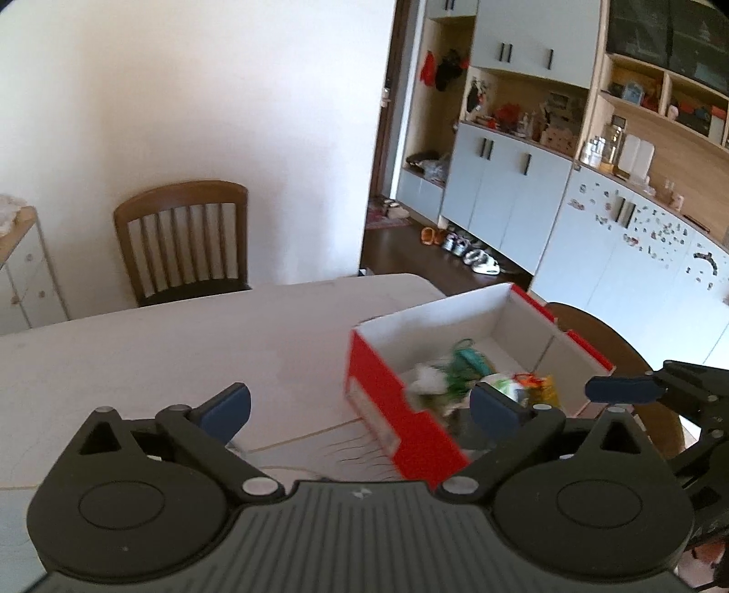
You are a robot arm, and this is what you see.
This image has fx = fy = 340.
* **viewer distance to point (115, 86):** 0.665 m
* **the pale table seen at (182, 346) distance from viewpoint:** 0.443 m
* **point (160, 405) distance to camera:** 0.357 m
